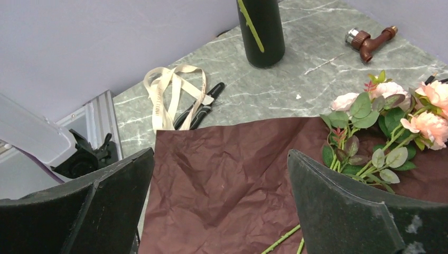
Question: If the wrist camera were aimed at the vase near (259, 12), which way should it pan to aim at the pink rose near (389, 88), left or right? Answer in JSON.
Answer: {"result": "right"}

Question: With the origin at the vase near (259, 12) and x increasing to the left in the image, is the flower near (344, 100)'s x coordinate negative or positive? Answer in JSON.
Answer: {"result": "negative"}

